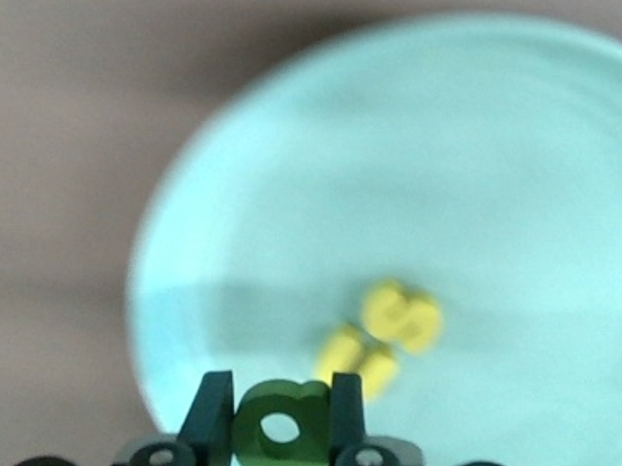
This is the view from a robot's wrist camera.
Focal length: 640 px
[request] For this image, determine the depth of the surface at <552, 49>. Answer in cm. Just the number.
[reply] 16.5
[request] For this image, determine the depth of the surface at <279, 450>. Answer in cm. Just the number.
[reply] 14.8
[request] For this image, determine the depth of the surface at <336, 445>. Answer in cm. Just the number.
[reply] 12.8
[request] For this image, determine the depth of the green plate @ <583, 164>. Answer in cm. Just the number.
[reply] 19.2
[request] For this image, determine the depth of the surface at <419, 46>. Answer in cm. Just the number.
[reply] 16.6
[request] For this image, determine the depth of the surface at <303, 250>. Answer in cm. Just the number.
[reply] 20.9
